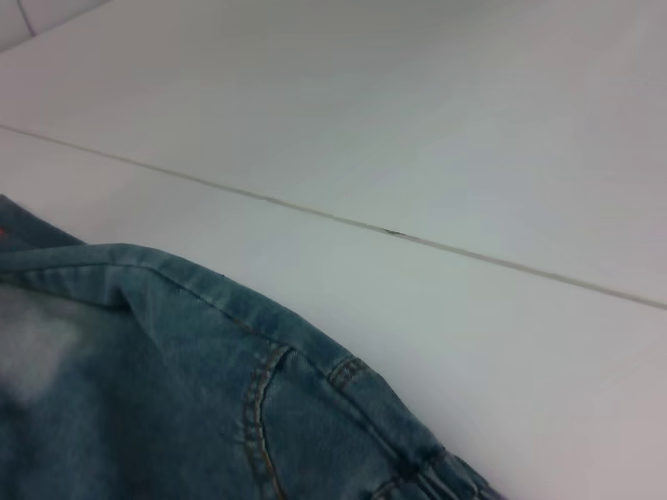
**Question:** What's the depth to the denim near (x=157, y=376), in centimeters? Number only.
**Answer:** 36.4

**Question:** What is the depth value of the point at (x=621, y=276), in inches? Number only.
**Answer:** 15.3

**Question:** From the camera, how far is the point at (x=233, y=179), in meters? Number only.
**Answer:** 0.545

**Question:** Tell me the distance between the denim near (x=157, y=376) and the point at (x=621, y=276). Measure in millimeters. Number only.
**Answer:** 283

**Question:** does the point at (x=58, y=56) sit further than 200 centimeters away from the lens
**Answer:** no

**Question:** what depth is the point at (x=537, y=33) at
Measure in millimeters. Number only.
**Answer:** 702

